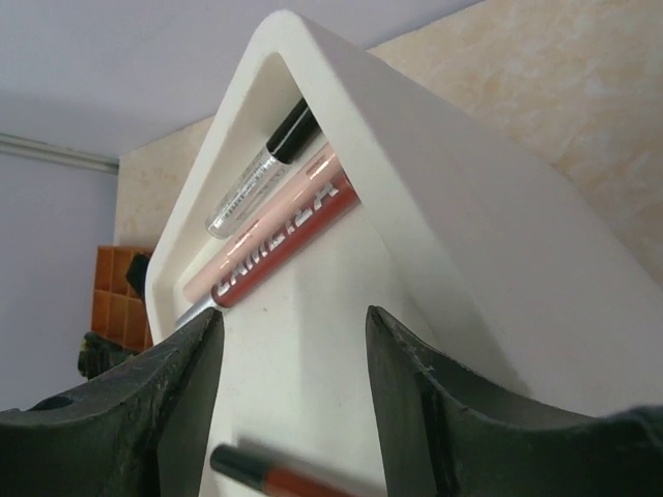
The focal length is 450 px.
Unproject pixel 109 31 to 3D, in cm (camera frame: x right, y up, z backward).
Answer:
(-24.8, 24.2, -48.4)

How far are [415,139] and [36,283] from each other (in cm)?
97.6

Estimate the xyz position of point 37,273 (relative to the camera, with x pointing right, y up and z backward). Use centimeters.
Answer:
(-60.4, -5.2, -88.3)

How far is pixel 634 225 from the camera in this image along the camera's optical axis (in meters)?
0.32

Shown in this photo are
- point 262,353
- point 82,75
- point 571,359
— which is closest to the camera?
point 571,359

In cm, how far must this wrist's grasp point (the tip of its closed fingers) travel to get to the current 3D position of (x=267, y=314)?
5.7

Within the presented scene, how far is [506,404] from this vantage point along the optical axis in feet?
0.24

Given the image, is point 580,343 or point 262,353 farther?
point 262,353

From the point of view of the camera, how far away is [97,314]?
858mm

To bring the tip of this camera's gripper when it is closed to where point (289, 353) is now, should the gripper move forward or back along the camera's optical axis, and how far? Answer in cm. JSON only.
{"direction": "forward", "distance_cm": 4.3}

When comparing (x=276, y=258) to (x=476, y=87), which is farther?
(x=476, y=87)

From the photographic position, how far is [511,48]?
38.7cm

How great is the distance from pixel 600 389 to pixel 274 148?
0.14 metres

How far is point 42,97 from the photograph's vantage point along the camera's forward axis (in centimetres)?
66.1

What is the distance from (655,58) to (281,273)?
307 mm

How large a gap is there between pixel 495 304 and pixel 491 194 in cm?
6.9

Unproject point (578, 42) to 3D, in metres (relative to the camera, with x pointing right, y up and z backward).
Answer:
(0.189, 0.157, -0.351)

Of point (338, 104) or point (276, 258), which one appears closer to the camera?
point (338, 104)

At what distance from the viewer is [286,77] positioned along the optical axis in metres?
0.17

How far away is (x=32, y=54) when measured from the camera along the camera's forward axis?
0.53m

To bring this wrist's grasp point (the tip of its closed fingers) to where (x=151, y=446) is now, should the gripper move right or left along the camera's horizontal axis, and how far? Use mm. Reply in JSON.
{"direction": "left", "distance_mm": 18}

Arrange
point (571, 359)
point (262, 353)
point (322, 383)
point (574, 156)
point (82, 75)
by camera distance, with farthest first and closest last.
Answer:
1. point (82, 75)
2. point (574, 156)
3. point (262, 353)
4. point (322, 383)
5. point (571, 359)

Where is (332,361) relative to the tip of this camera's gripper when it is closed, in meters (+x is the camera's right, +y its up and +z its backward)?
(0.012, -0.023, -0.026)

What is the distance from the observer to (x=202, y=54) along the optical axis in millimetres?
530

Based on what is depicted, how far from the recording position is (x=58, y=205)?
36.00 inches

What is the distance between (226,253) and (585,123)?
291 millimetres

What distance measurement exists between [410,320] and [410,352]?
5.2cm
